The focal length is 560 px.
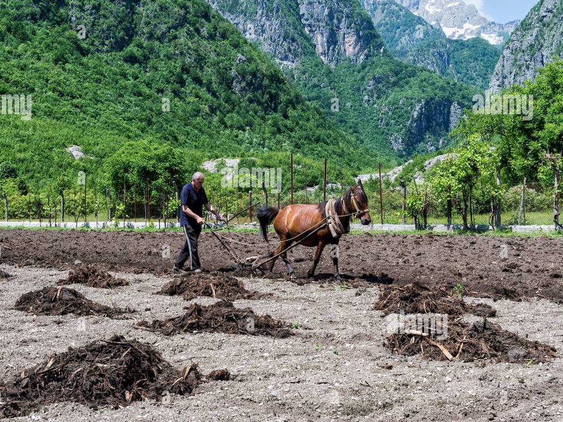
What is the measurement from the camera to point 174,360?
6.82 m

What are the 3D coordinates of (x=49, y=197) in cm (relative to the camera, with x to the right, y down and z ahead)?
(-1725, -98, 4042)

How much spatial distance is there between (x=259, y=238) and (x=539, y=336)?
15422 mm

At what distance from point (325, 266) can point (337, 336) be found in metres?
6.70

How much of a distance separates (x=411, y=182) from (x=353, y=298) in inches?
853

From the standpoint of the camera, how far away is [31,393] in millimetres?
5457

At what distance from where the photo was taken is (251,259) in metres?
13.7

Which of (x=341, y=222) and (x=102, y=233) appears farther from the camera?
(x=102, y=233)

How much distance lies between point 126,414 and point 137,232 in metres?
25.0

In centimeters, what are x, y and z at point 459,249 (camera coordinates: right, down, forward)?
(570, 124, 1823)

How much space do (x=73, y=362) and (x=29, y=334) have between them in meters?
2.50

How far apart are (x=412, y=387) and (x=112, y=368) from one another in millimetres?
3157

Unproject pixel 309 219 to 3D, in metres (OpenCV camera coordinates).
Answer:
(0.64, 0.20, 12.92)

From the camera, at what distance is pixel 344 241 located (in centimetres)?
2166

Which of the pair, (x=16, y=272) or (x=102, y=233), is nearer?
(x=16, y=272)

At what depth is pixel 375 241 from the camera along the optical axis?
71.9 ft

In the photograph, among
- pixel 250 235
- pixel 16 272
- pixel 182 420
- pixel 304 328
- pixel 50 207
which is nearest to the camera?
pixel 182 420

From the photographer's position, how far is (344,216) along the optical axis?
1224 cm

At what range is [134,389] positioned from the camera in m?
5.59

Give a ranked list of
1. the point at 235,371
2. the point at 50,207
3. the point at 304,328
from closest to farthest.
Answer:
the point at 235,371, the point at 304,328, the point at 50,207

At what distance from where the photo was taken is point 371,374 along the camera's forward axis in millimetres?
6351

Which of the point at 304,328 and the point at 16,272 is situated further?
the point at 16,272

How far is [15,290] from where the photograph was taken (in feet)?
39.1
